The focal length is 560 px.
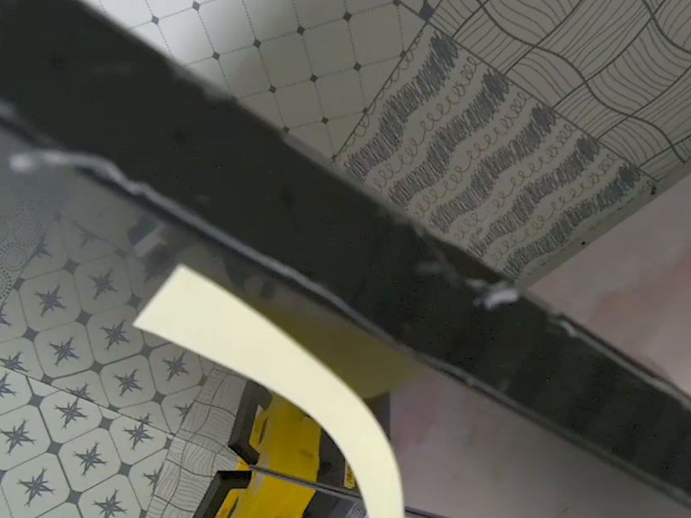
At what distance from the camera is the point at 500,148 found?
0.55 meters

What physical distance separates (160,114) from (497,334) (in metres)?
0.05

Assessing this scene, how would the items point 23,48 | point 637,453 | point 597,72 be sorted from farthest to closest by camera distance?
point 597,72 > point 637,453 > point 23,48

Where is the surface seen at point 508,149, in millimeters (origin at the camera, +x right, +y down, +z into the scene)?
(163, -100, 546)

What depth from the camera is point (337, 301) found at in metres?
0.07

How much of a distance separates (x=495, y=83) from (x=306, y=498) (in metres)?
0.48

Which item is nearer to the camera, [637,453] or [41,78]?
[41,78]

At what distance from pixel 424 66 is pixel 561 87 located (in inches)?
4.81

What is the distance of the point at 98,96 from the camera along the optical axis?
0.06m

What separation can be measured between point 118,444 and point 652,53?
958mm

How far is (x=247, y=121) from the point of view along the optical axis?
6.4 cm

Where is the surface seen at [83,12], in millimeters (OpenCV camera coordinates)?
(-26, -23, 60)

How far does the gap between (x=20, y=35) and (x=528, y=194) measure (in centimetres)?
57.5

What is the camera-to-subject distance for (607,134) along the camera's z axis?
513mm

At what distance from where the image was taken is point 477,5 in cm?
45.2

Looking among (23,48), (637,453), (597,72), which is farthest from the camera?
(597,72)

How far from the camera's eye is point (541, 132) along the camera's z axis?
1.723 ft

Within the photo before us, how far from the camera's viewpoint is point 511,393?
7.3 centimetres

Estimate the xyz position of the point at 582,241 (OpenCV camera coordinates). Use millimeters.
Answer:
(264, -18, 599)

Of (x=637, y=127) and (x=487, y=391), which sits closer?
(x=487, y=391)

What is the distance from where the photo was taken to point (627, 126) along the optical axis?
0.50m

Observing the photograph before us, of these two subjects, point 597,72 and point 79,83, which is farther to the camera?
point 597,72

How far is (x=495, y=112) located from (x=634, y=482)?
0.47 metres
